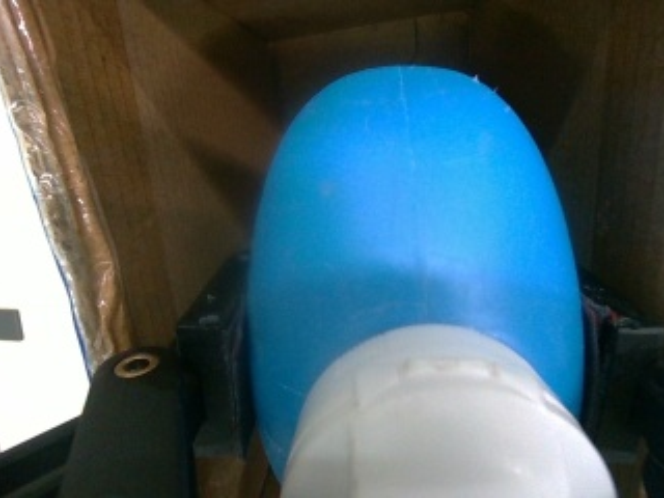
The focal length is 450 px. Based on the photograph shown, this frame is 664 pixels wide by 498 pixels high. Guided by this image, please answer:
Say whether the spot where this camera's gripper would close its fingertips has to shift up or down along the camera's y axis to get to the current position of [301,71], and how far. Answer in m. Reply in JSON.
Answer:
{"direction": "up", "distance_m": 0.091}

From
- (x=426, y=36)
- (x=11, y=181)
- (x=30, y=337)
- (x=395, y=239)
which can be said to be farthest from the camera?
(x=30, y=337)

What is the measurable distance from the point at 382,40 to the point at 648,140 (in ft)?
0.545

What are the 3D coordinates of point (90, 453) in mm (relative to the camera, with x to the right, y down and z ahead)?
(-28, 24, 53)

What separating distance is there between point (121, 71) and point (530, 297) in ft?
0.282

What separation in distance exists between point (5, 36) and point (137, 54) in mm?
34

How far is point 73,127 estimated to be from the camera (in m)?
0.074

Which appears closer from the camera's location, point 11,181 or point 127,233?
point 127,233

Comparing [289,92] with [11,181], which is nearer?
[289,92]

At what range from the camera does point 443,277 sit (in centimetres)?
6.5

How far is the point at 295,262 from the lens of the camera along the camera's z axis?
7.1cm

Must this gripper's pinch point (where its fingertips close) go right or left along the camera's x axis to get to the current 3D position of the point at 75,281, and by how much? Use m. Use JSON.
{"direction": "left", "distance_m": 0.055}

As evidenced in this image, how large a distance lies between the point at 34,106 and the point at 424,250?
6.1 centimetres

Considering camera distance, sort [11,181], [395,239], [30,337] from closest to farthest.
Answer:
[395,239], [11,181], [30,337]

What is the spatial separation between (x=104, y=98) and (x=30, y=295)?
254mm

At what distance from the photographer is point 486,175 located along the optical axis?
67 millimetres

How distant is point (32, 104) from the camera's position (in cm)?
6.8

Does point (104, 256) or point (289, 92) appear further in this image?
point (289, 92)

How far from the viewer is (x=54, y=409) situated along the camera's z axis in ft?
1.004

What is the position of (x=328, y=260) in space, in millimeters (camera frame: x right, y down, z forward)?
(0, 2, 68)

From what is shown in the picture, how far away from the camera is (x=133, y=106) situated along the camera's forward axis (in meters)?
0.093

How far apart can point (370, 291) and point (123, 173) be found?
5.4 centimetres

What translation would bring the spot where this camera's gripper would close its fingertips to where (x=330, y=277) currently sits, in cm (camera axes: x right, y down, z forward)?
(-1.5, -0.3, -4.5)

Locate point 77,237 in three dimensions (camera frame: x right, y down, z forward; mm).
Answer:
(-41, -2, 75)

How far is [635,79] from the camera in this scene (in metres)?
0.079

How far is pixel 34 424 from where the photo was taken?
31.1cm

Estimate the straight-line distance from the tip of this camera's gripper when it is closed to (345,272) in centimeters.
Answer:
4.8
